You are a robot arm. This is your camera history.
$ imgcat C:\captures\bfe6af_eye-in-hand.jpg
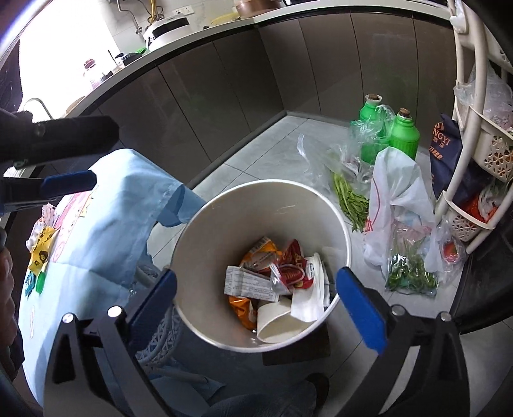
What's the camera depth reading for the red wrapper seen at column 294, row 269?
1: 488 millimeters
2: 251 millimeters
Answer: 2
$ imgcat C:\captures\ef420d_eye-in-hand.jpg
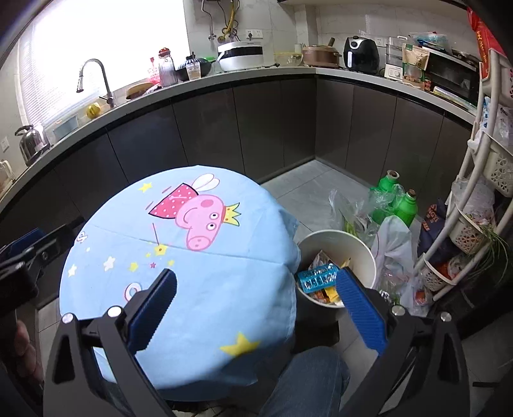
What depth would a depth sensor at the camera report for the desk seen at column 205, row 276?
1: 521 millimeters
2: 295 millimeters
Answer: 2
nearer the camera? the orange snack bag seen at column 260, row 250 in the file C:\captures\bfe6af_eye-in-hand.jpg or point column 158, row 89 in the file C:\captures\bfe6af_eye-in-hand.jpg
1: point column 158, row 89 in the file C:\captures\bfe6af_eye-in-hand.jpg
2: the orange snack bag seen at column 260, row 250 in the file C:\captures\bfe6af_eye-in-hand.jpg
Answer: 2
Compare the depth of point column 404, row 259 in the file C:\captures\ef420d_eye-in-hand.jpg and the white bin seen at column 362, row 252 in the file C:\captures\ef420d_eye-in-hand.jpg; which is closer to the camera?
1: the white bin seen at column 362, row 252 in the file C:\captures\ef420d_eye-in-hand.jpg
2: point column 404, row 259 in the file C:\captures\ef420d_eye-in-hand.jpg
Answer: 1
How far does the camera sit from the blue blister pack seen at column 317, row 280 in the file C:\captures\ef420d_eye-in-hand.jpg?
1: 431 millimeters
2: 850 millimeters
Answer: 1
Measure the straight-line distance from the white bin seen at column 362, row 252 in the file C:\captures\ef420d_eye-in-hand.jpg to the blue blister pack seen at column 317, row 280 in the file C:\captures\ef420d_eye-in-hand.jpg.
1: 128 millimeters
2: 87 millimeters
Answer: 1
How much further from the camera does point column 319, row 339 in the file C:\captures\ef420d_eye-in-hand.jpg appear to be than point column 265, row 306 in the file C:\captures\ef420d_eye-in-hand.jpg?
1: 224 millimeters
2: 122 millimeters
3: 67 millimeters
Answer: 1
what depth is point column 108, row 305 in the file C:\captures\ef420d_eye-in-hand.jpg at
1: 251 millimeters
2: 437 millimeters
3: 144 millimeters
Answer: 1
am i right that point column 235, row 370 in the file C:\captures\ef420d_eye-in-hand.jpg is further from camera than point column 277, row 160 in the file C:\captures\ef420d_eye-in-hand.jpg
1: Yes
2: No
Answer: 2
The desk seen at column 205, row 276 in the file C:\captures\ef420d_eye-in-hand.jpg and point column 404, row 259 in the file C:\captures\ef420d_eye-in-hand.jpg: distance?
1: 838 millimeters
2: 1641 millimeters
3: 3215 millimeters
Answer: 1
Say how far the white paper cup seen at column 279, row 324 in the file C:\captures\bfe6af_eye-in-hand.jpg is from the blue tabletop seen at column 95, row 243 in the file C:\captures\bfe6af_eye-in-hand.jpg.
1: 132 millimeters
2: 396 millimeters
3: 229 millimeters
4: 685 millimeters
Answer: 3
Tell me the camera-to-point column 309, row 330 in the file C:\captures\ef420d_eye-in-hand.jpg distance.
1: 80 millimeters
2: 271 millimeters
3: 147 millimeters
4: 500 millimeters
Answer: 4
